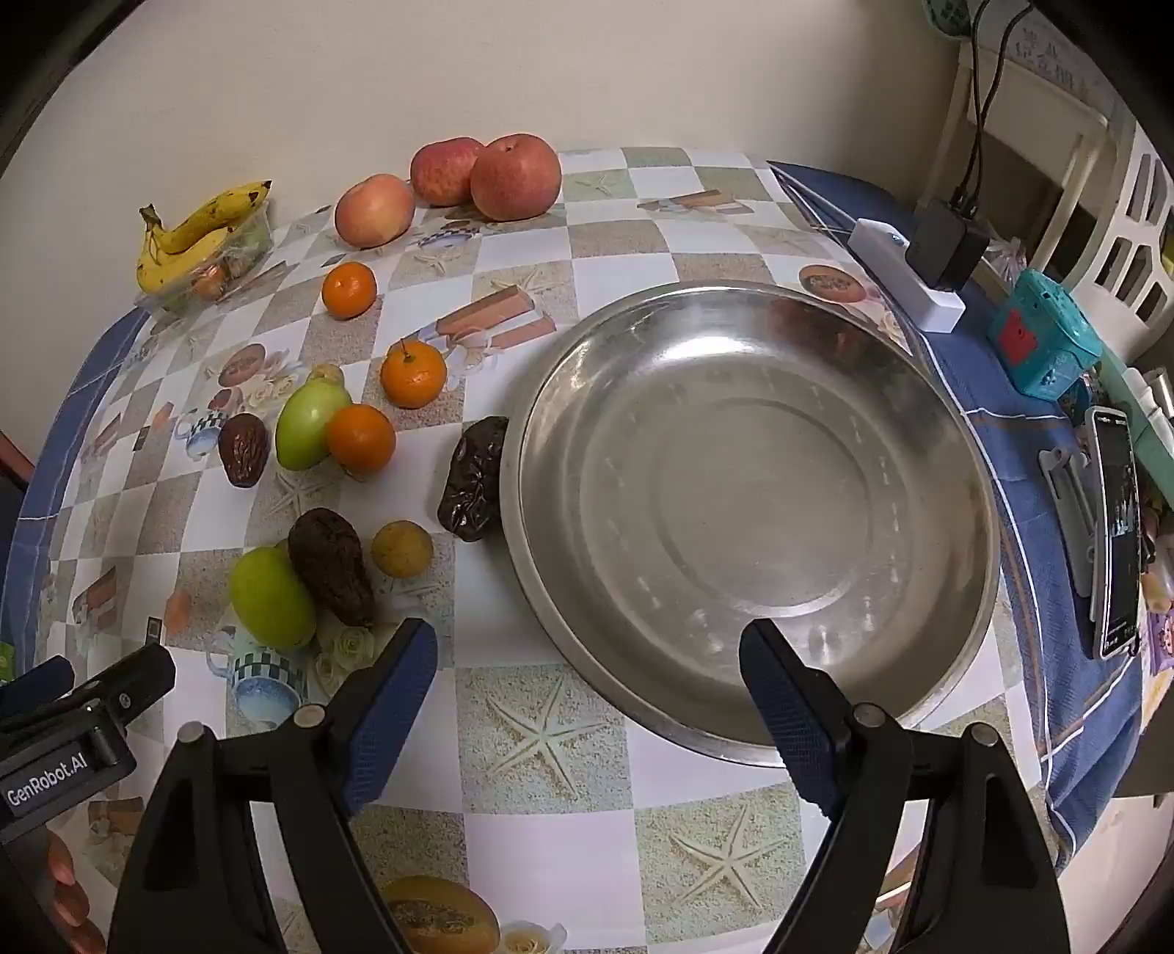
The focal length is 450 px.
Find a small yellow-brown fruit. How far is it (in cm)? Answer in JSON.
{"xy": [402, 549], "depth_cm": 17.6}
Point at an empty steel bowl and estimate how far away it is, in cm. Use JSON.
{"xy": [749, 514], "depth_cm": 19.7}
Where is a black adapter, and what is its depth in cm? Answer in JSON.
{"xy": [929, 257], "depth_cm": 22.2}
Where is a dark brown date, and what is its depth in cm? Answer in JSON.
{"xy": [332, 567], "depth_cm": 17.0}
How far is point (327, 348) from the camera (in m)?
0.263
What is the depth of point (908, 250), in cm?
24.0
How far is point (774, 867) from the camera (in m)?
0.125
